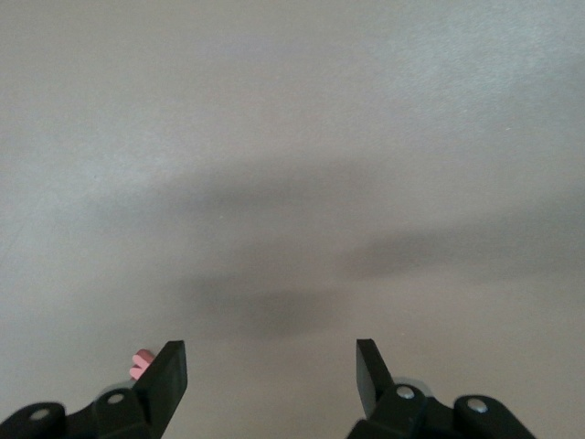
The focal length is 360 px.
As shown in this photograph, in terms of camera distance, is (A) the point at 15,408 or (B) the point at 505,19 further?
(A) the point at 15,408

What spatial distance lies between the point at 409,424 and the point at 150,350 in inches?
10.14

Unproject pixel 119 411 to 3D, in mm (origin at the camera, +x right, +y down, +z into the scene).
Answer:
(-51, 55, 102)

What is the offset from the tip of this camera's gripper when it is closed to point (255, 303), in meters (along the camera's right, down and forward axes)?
(-0.019, 0.002, 0.102)

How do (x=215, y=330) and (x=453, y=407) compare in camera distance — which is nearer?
(x=453, y=407)

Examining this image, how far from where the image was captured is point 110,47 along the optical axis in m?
0.236

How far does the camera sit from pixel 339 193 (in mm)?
235

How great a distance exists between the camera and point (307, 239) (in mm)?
247

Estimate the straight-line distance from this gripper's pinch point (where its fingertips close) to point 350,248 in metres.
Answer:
0.102

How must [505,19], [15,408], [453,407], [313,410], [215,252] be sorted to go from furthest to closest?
1. [15,408]
2. [313,410]
3. [215,252]
4. [505,19]
5. [453,407]

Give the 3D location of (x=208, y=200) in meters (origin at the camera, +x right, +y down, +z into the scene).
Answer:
(-0.061, -0.014, 0.251)

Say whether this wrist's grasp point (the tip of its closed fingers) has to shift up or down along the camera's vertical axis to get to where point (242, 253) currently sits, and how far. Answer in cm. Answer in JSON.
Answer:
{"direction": "up", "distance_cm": 3.6}

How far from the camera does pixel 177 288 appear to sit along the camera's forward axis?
274 mm

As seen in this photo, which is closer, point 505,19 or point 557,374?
point 505,19

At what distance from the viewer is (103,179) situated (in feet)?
0.856

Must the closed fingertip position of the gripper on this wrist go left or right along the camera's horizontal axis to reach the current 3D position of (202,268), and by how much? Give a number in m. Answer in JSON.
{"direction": "left", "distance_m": 0.058}

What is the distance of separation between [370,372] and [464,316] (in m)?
0.151

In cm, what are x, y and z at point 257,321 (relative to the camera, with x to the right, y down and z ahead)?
(-2.8, 7.7, 27.0)

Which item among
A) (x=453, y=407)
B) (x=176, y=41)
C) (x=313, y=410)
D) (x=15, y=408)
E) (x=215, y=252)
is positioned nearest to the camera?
(x=453, y=407)

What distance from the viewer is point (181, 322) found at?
0.923ft

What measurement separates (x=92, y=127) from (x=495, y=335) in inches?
12.59

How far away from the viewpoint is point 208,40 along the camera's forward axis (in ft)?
0.737

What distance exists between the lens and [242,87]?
8.99 inches

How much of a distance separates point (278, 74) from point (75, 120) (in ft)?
0.499

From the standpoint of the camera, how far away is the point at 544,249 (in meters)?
0.223

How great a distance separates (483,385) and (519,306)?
0.216ft

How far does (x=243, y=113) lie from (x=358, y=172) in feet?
0.278
